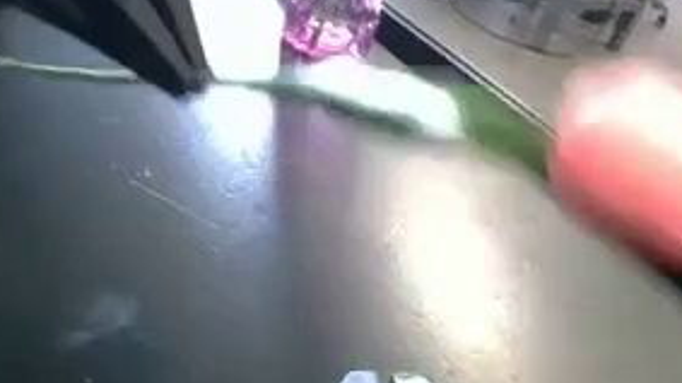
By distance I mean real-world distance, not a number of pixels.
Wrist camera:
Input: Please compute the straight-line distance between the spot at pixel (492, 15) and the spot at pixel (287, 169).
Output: 315.1 centimeters
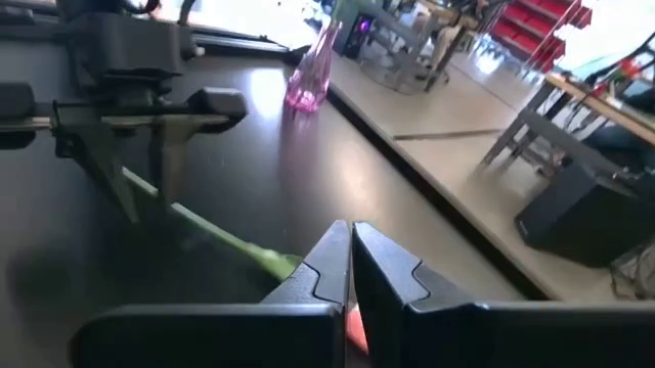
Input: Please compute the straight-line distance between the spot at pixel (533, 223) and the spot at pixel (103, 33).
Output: 239.4 centimeters
